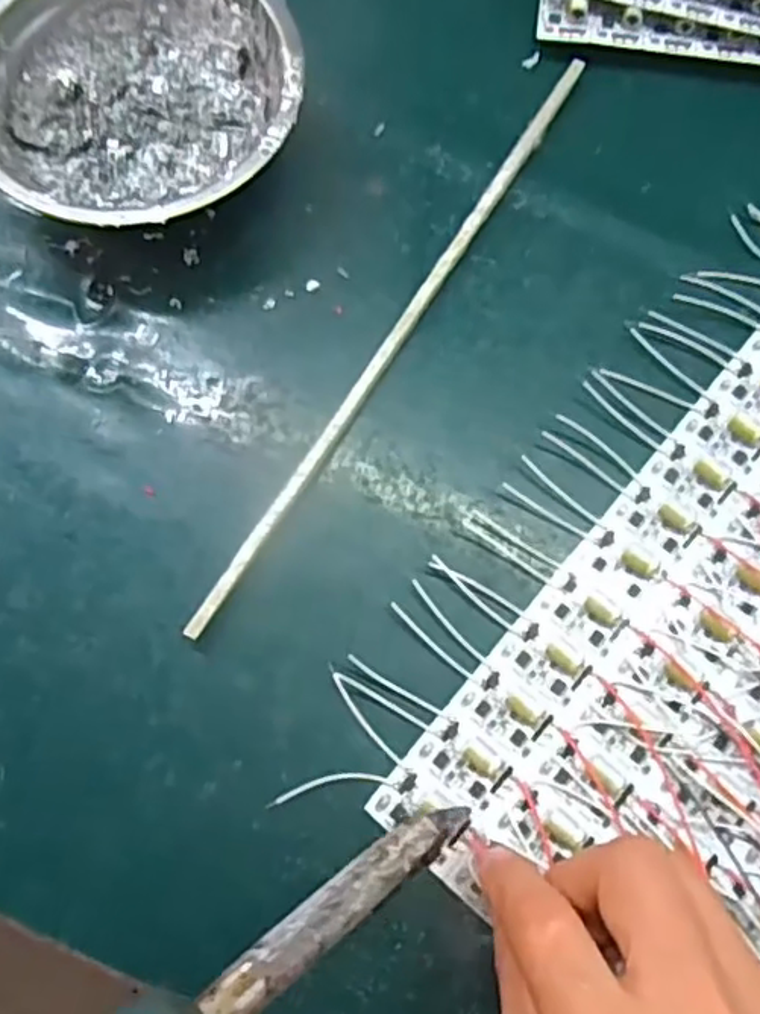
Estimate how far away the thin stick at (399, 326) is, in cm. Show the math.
Opposite edges: (584, 63), (190, 641)
Physical size ≈ 26.9 cm
Apparent size = √((584 − 190)² + (641 − 63)²) = 700 px
Focal length ≈ 850 px
Distance from the camera = focal length × physical size ÷ apparent size = 850 × 26.9 ÷ 700 = 32.7 cm
